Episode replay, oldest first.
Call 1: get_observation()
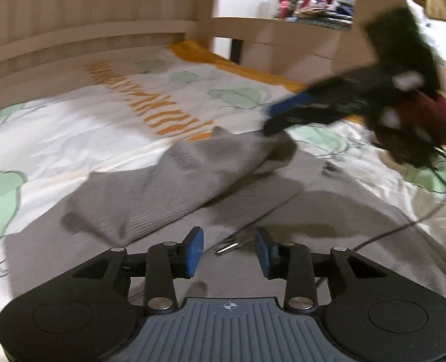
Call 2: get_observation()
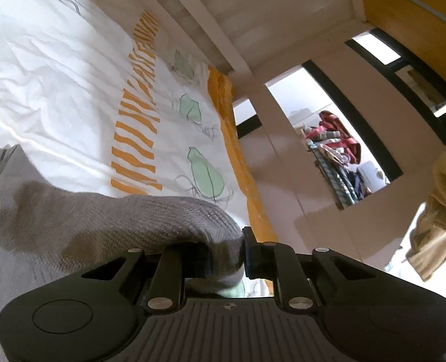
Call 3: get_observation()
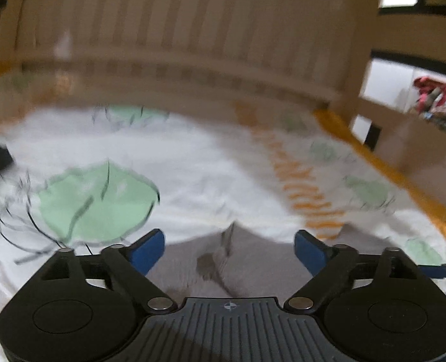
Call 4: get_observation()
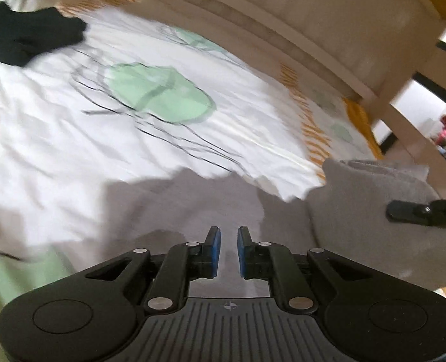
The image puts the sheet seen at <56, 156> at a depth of 22 centimeters.
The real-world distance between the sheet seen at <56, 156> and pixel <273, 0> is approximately 118 centimeters.
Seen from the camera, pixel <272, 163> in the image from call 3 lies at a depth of 61 centimeters.
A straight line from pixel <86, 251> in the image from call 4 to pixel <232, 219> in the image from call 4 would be 17 centimeters long.
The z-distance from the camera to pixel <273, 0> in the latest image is 92 centimeters.
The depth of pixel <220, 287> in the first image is 18 centimeters.
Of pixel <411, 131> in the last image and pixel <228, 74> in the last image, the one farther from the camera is pixel <411, 131> in the last image.
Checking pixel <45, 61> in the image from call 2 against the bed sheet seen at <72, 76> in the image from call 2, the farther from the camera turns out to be the bed sheet seen at <72, 76> in the image from call 2.
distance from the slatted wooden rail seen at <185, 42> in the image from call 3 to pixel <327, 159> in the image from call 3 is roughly 81 centimeters
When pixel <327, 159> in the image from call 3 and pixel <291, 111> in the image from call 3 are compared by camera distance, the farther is pixel <291, 111> in the image from call 3.
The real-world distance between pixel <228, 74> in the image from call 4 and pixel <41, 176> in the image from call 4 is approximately 56 centimeters.
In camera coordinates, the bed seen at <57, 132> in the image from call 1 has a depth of 41 centimeters.
